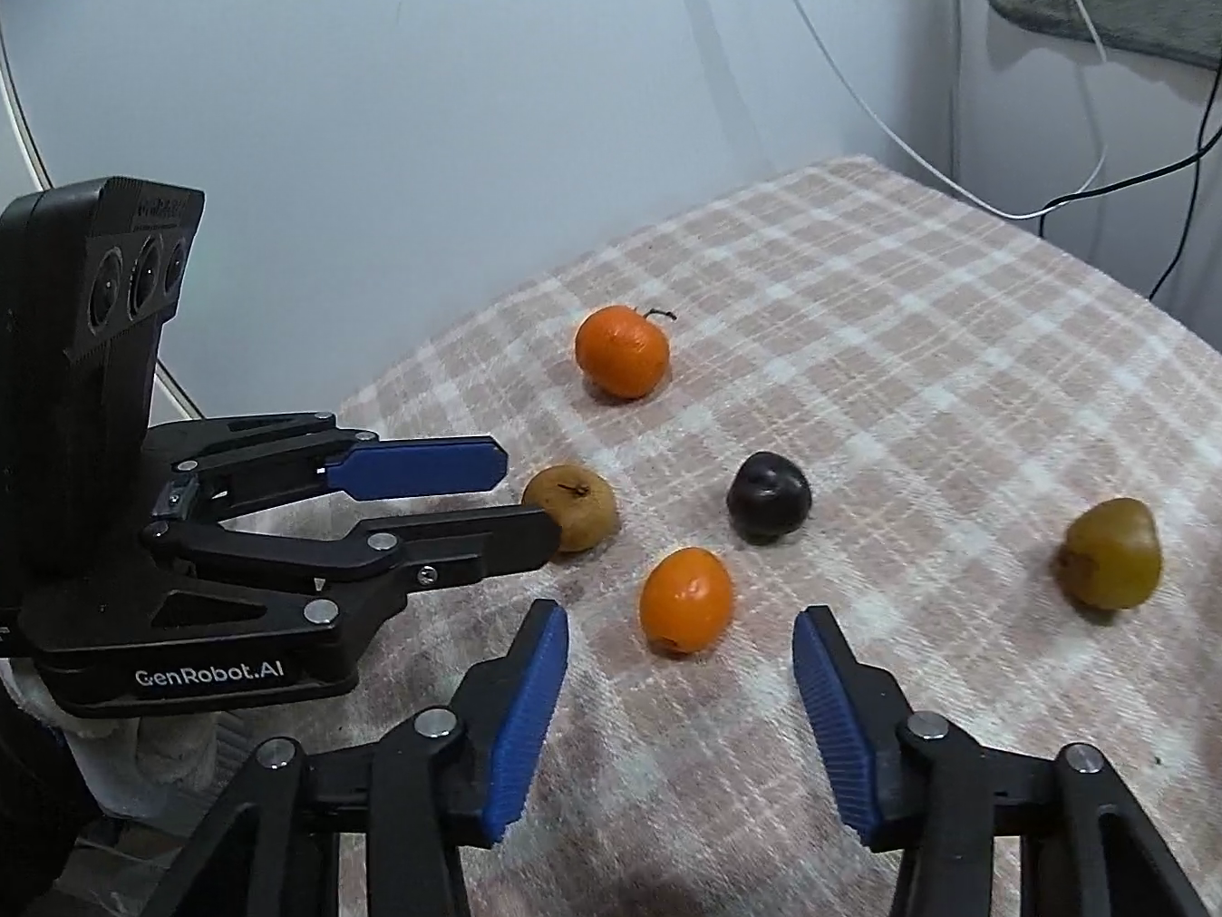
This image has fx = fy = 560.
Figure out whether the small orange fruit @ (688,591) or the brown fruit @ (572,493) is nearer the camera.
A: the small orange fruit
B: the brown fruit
A
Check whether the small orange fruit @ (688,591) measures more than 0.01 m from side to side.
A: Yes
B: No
A
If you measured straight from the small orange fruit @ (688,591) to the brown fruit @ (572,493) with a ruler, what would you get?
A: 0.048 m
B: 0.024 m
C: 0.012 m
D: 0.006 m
A
